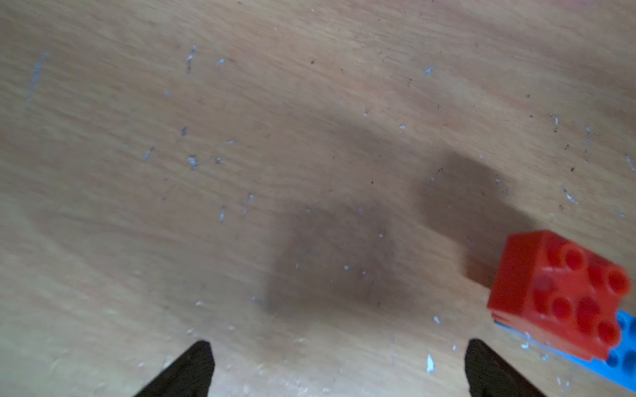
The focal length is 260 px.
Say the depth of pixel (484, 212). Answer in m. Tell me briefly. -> In this image, the depth of pixel (484, 212) is roughly 0.146 m.
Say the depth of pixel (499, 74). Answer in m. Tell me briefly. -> In this image, the depth of pixel (499, 74) is roughly 0.164 m.
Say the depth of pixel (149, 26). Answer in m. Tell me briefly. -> In this image, the depth of pixel (149, 26) is roughly 0.164 m.
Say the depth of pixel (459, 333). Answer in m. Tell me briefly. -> In this image, the depth of pixel (459, 333) is roughly 0.134 m.
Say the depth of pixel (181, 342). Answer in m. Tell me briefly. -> In this image, the depth of pixel (181, 342) is roughly 0.132 m.
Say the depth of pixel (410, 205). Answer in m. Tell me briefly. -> In this image, the depth of pixel (410, 205) is roughly 0.147 m.
